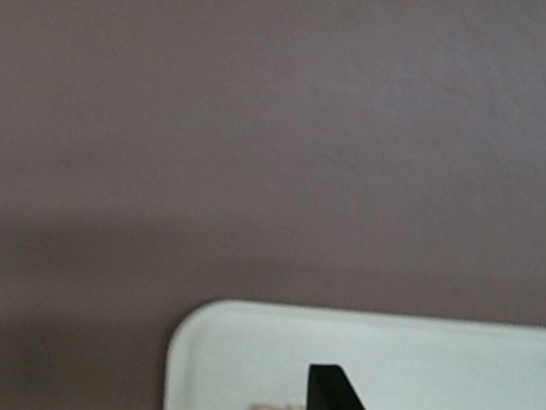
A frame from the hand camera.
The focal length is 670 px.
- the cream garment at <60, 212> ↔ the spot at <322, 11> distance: no cream garment in view
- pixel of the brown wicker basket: brown wicker basket not found
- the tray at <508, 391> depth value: 36.2 cm
